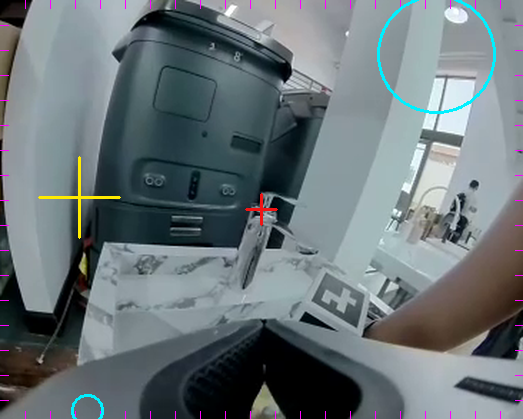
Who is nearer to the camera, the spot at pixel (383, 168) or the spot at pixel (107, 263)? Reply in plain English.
The spot at pixel (107, 263) sits closer.
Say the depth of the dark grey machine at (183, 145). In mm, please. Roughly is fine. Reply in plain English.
I'd estimate 575mm.
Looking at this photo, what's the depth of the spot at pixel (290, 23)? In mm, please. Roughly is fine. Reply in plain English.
About 4259mm.
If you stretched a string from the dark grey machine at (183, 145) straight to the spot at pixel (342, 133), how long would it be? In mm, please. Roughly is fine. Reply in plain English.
Around 459mm, point to point.
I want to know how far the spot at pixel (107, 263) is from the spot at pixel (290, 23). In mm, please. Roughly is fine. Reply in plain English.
I get 6128mm.
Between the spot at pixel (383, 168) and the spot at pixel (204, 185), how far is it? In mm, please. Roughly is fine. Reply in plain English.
It's about 514mm.
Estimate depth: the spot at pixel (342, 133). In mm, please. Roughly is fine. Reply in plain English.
600mm from the camera.
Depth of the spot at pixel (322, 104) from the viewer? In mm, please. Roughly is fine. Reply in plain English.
That's 881mm.
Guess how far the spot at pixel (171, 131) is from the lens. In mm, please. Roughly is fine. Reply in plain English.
547mm.
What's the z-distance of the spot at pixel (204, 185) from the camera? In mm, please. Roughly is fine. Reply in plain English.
648mm or so.
